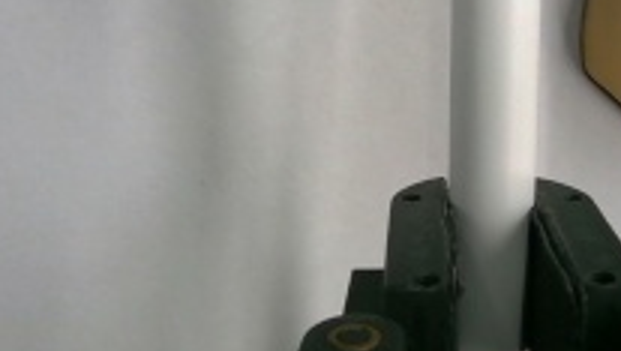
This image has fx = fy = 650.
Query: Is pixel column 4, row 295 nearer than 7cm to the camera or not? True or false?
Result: False.
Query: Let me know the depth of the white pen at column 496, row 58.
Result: The camera is 7.4cm from the white pen at column 496, row 58.
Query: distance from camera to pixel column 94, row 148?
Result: Somewhere near 13.5cm.
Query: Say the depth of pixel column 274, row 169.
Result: 15.0cm.
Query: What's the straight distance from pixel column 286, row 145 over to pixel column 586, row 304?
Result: That's roughly 9.5cm.
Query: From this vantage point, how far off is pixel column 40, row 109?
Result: Maybe 13.2cm.
